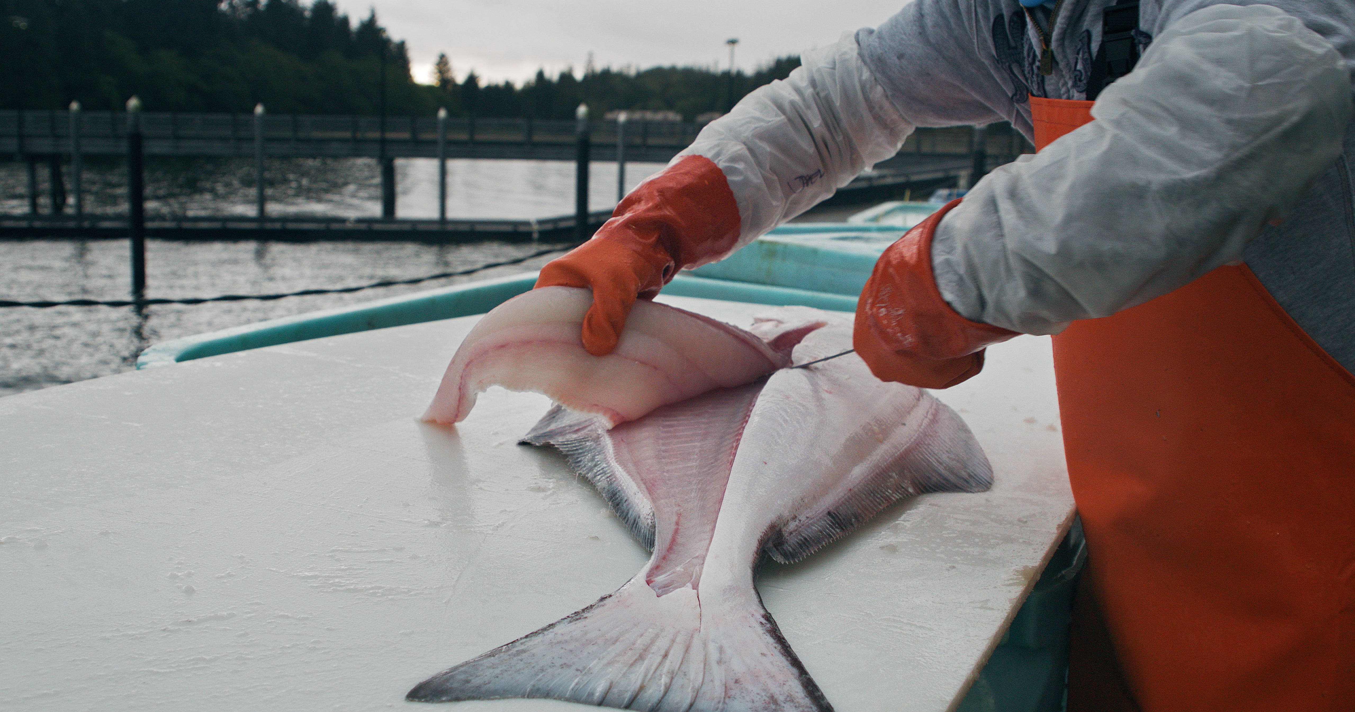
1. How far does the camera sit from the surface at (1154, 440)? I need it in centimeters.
80.0 centimeters
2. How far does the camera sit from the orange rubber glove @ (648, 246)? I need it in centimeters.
101.3 centimeters
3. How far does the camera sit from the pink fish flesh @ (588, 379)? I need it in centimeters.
95.8 centimeters
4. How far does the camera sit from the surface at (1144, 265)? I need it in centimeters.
65.7 centimeters
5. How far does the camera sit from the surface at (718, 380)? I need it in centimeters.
103.1 centimeters
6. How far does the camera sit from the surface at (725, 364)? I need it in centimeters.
102.9 centimeters
